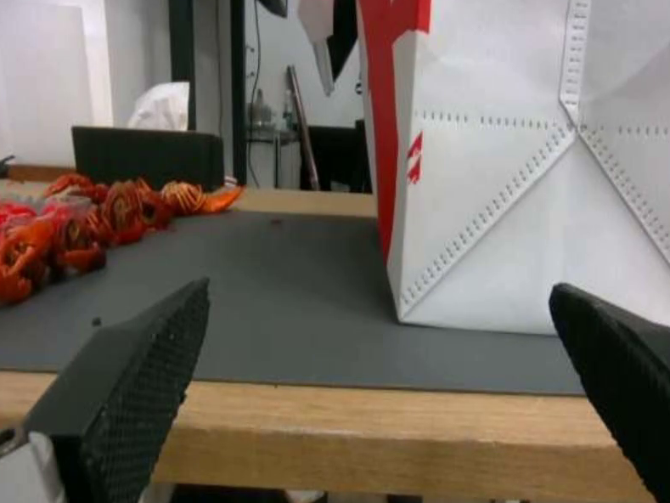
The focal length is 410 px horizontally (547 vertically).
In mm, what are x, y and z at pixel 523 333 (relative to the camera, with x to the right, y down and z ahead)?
(116, 38, 248)

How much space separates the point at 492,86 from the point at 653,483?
0.601ft

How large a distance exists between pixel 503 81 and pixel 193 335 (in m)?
0.20

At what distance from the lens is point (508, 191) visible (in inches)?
9.30

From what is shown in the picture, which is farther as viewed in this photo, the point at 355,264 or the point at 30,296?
the point at 355,264

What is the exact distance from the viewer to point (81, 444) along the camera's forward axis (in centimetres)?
6.3

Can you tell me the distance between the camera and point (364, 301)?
11.34 inches

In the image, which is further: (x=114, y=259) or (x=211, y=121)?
(x=211, y=121)

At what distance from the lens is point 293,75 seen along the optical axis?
8.586ft

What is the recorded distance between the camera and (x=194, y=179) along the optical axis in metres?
0.73

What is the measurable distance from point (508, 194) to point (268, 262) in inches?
8.26

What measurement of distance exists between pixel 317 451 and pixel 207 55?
3.340 ft

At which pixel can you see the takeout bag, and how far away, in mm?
(529, 178), 235 mm

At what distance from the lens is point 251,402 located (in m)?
0.18

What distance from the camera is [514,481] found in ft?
0.52

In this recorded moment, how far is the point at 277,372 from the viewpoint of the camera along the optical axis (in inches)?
7.84

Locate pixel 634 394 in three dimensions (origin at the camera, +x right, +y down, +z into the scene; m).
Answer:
(0.065, 0.023, 0.085)

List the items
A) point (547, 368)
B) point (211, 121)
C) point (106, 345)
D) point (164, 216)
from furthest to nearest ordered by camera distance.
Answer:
point (211, 121)
point (164, 216)
point (547, 368)
point (106, 345)
